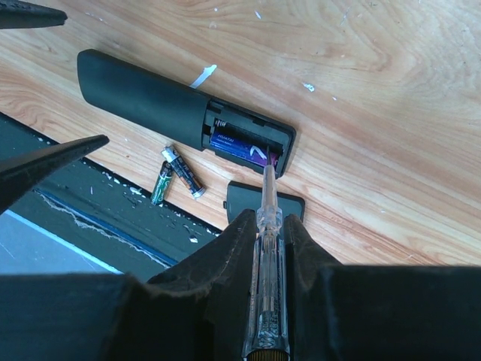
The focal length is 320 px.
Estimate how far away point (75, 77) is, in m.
0.231
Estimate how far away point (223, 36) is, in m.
0.182
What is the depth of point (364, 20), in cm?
15.7
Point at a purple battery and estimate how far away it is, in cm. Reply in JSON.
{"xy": [226, 143], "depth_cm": 20.2}
